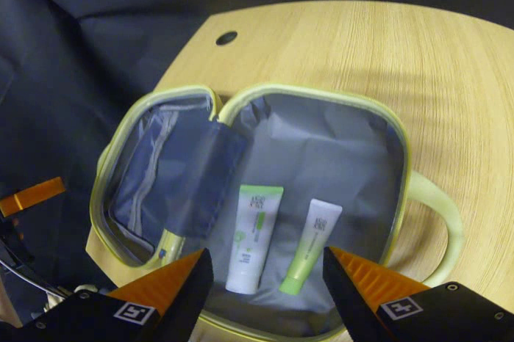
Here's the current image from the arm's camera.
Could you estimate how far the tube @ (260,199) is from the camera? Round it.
27 cm
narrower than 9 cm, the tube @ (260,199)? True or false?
true
